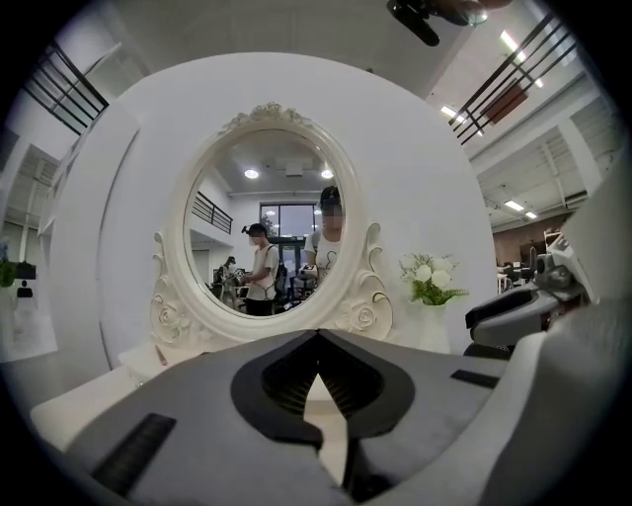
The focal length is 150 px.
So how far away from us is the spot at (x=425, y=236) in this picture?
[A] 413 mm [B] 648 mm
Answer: [A]
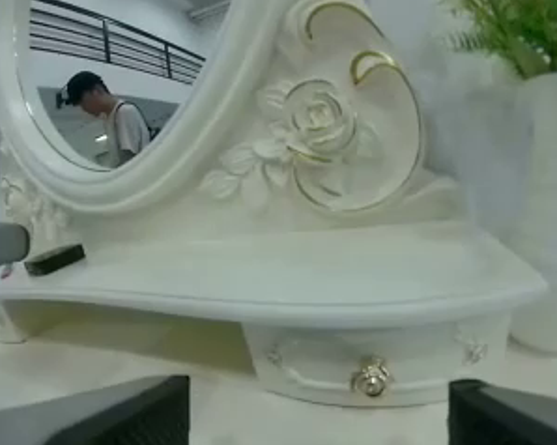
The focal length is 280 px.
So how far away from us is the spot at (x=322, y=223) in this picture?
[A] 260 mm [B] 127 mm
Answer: [A]
